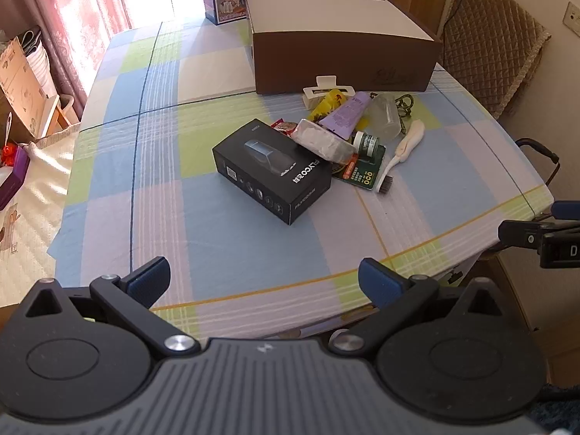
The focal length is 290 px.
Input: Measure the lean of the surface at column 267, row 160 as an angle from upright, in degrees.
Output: Around 90°
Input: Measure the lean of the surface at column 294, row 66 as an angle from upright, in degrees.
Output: Around 2°
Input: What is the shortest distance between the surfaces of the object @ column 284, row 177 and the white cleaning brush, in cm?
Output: Around 6 cm
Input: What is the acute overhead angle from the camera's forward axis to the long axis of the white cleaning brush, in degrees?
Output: Around 34°
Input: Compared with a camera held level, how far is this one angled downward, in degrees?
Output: Around 60°
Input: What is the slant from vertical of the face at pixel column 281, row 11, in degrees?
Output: Around 18°
